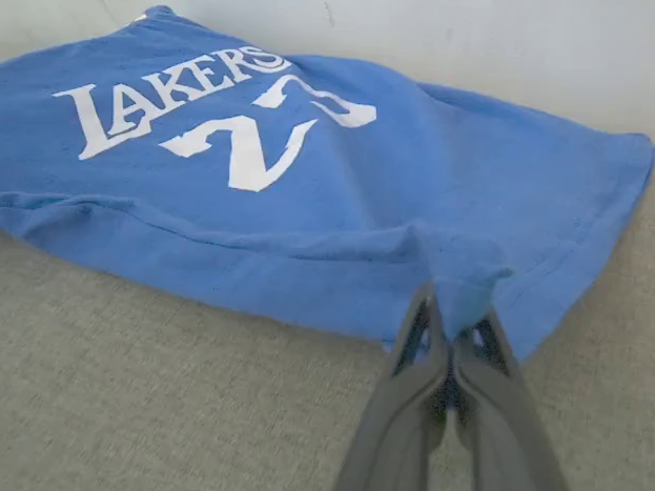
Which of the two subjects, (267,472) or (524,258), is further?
(524,258)

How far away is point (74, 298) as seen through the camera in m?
0.257

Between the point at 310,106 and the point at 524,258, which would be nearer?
the point at 524,258

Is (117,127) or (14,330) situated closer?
(14,330)

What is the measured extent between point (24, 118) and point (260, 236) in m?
0.178

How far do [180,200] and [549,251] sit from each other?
0.180 metres

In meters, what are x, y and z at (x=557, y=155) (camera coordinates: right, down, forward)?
(0.126, -0.050, 0.269)

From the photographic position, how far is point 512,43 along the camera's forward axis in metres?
0.376

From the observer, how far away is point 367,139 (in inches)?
11.95

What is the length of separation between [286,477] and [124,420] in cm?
6.7

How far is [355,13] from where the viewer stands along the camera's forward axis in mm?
429

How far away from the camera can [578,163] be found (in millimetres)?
260

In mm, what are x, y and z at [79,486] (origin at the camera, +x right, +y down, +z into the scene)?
(-82, 81, 199)

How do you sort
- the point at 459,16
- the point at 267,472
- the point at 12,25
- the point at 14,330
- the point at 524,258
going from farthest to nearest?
the point at 12,25 → the point at 459,16 → the point at 14,330 → the point at 524,258 → the point at 267,472

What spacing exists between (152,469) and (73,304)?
0.091 metres

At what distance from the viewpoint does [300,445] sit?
190 millimetres

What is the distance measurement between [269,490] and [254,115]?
0.223 metres

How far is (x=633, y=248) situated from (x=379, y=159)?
141 mm

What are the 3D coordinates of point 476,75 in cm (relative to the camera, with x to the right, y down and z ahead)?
(12.2, -14.2, 41.5)

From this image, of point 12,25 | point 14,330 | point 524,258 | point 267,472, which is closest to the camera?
point 267,472

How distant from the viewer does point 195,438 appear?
7.89 inches

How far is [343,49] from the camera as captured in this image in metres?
0.464

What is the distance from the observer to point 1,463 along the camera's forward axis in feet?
0.694
